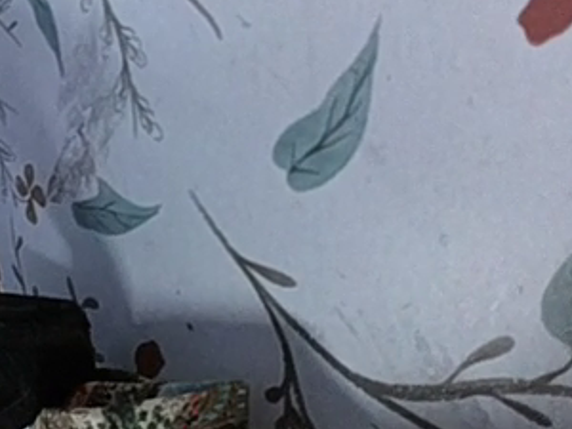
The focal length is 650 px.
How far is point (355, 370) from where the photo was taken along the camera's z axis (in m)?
0.093

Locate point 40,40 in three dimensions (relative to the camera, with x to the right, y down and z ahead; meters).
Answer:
(-0.055, -0.039, 0.136)

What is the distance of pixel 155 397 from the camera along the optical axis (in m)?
0.099

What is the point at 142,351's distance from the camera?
0.131m

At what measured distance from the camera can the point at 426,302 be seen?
0.272 feet

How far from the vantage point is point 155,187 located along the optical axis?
117 millimetres

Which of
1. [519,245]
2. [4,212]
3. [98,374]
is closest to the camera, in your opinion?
[519,245]

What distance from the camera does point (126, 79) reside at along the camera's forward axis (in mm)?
116

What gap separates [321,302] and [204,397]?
0.074ft

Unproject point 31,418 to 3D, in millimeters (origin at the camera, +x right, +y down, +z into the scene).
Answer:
(-52, 43, 124)

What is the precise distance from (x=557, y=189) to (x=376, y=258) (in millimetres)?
27

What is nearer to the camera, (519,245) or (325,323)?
(519,245)

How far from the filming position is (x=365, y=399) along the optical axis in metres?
0.093

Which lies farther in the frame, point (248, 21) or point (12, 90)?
point (12, 90)

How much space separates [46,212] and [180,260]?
0.050m

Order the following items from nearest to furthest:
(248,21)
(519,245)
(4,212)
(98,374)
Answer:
1. (519,245)
2. (248,21)
3. (98,374)
4. (4,212)

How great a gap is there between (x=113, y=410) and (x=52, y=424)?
0.019m

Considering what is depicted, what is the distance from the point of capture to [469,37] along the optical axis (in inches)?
2.82

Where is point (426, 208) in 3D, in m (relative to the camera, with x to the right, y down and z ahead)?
(0.018, -0.001, 0.080)

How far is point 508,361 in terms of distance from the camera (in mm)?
76

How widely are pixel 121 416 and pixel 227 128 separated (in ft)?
0.162

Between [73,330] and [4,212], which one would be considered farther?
[4,212]

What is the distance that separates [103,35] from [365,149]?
2.46 inches
